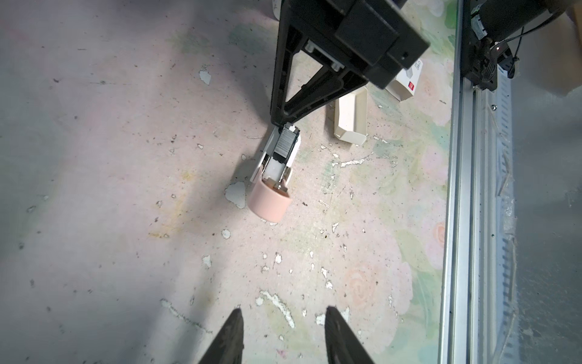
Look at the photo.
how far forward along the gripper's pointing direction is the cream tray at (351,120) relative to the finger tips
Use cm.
I'd say 17.5 centimeters.

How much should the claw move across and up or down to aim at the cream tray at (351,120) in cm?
The move is 7.8 centimeters right and 5.9 centimeters up.

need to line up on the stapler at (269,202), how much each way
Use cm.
0.6 centimeters left and 3.7 centimeters up to line up with the stapler at (269,202).

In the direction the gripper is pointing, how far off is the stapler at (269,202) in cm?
The stapler at (269,202) is 3.5 centimeters ahead.

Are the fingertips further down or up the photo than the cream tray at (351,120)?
In the photo, the fingertips appear further down.

